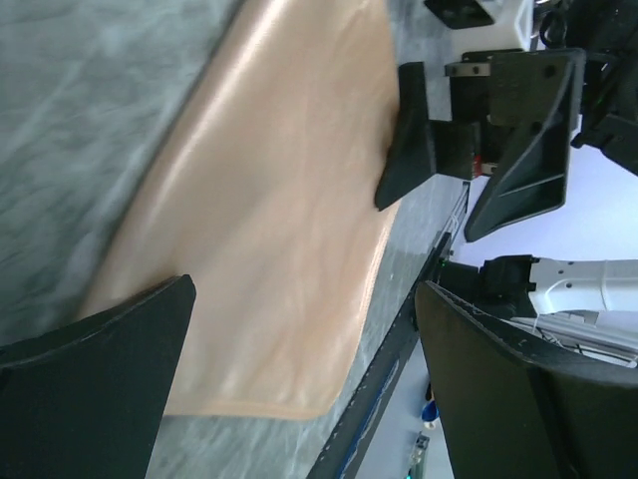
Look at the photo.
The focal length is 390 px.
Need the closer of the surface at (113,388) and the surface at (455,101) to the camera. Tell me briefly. The surface at (113,388), it seems.
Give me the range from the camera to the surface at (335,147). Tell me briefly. Approximately 24.5 cm.
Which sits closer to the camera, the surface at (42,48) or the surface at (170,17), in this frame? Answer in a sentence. The nearer one is the surface at (42,48).
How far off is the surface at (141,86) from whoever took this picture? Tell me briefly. Somewhere near 12.3 cm.
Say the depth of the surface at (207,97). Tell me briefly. Estimated at 14.7 cm.
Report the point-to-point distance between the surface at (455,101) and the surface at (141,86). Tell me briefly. Around 27.4 cm, point to point.
